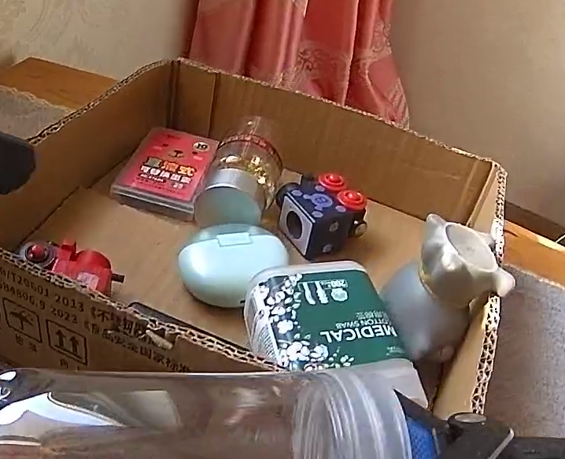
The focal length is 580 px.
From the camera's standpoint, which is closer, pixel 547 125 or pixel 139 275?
pixel 139 275

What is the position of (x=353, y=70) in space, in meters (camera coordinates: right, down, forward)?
(0.151, -0.321, 1.161)

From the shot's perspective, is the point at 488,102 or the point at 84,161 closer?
the point at 84,161

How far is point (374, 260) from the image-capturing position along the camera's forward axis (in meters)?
0.376

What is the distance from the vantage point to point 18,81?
50.7 centimetres

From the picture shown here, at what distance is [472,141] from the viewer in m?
1.465

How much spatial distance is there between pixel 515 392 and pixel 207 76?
304 millimetres

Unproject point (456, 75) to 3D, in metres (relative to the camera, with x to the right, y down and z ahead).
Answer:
(0.441, -0.378, 1.388)

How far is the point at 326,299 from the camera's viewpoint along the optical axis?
10.57 inches

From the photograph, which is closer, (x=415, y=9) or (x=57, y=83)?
(x=57, y=83)

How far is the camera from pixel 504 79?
1.360m

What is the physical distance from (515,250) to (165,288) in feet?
0.939

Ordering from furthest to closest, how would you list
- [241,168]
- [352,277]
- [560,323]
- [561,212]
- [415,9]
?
[561,212], [415,9], [560,323], [241,168], [352,277]

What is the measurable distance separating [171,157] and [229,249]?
0.118m

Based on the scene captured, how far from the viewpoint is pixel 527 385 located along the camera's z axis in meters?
0.335

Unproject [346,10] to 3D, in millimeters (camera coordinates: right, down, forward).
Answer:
(129, -404, 1038)

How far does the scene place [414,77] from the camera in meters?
1.418

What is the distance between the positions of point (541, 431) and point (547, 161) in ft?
4.213

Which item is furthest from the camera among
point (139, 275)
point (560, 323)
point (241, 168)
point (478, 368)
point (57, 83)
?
point (57, 83)

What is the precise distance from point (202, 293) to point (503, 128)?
131.2 cm

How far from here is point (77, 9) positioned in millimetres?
631

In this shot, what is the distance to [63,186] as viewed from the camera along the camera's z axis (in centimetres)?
34.3

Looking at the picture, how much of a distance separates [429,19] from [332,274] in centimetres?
122.6
